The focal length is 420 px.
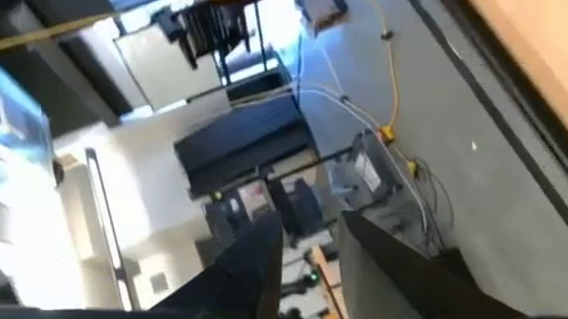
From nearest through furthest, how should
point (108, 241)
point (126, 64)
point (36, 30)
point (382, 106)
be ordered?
point (382, 106) → point (36, 30) → point (126, 64) → point (108, 241)

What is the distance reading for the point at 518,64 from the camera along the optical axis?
464 mm

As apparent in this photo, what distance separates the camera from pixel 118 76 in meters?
4.307

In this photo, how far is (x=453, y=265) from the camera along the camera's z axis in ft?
9.792

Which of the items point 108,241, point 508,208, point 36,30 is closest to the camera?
point 508,208

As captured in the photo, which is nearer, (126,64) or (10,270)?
(10,270)

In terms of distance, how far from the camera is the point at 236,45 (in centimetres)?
284.5

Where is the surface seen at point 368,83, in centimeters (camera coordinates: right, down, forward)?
(67.1, -60.4, 332.4)

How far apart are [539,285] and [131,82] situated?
4.026 meters

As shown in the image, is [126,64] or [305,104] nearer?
[126,64]

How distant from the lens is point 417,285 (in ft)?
0.218

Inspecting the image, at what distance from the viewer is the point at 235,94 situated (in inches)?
189.95

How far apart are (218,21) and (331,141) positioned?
2.334 m

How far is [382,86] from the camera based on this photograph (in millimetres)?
3107

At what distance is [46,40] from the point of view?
374.8cm

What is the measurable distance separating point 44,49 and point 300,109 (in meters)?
2.785

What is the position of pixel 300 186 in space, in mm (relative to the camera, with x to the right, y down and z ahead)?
(171, 282, 4383)

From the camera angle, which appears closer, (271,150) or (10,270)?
(10,270)

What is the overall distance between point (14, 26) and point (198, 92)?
1803 mm

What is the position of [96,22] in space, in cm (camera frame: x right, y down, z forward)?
(-175.9, -128.9, 380.5)

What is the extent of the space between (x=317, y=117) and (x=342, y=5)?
1.742m

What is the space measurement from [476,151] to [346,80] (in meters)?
1.688

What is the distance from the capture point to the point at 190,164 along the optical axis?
4647mm
